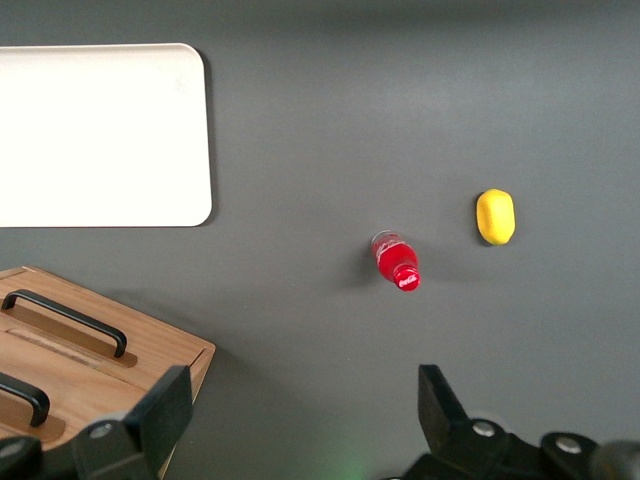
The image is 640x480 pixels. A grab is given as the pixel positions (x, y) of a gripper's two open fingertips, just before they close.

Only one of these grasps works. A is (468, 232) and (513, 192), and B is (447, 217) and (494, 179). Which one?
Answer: A

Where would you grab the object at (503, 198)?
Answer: [[464, 222], [520, 214]]

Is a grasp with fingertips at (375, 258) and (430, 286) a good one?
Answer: Yes

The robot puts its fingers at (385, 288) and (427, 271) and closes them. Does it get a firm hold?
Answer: Yes

